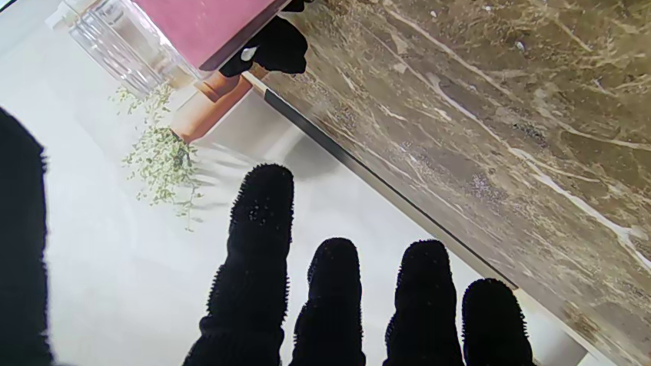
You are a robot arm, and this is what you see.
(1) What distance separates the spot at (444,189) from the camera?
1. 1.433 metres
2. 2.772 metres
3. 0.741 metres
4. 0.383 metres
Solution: 4. 0.383 metres
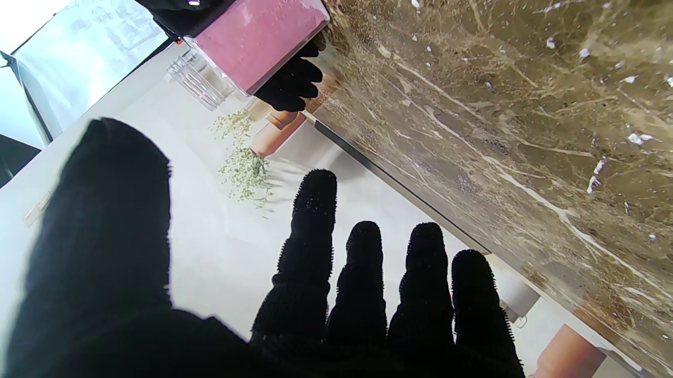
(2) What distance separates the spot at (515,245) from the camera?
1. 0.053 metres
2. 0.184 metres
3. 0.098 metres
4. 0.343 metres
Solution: 4. 0.343 metres
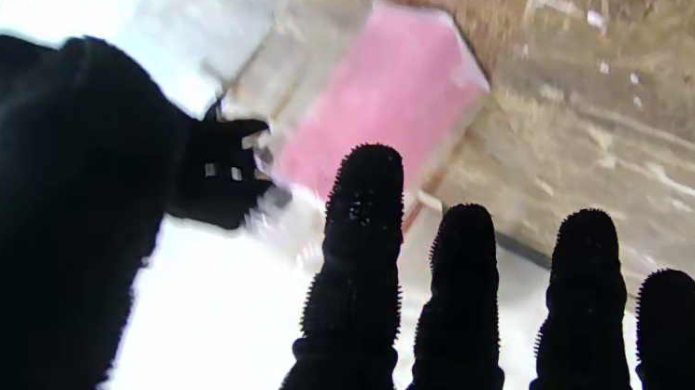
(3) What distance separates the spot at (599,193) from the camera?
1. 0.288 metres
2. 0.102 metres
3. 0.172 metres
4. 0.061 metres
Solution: 1. 0.288 metres
